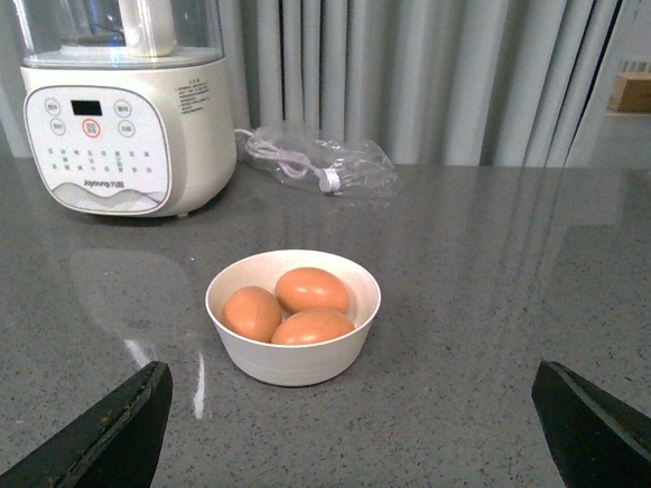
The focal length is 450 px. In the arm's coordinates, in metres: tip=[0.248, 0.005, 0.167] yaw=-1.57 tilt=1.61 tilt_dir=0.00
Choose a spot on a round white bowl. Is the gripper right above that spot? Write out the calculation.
Round white bowl: pixel (294, 360)
Going straight down, the gripper lands: below the picture
Gap right in the picture ~ -0.019 m
Gap up in the picture ~ 0.134 m
Picture right, in the arm's axes = (cos(yaw), sin(yaw)) = (cos(-1.57), sin(-1.57)) = (0.001, -1.000)
Picture up, in the arm's axes = (-sin(yaw), cos(yaw)) = (1.000, 0.001)
Move = gap right * picture right + gap up * picture up = -0.019 * (0.001, -1.000) + 0.134 * (1.000, 0.001) = (0.134, 0.019) m
New position = tip + move = (0.248, 0.005) + (0.134, 0.019) = (0.382, 0.024) m
Distance to move = sqrt(0.134**2 + 0.019**2) = 0.135 m
Lined up (within 0.02 m)? 0.135 >= 0.02, so no
